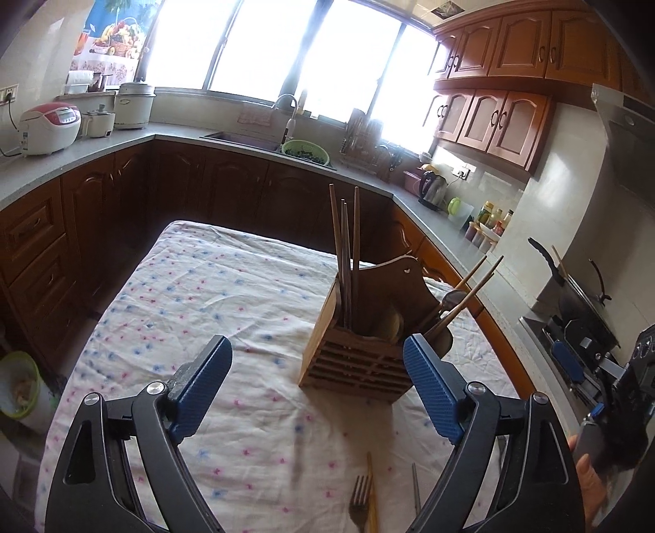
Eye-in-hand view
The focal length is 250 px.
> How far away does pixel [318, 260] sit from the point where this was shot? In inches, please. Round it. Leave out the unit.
22
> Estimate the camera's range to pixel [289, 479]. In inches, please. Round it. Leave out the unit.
8
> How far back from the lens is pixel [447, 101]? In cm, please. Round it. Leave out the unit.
130
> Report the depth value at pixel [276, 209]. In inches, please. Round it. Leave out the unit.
55
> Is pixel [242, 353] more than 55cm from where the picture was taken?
No
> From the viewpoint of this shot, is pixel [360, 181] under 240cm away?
Yes
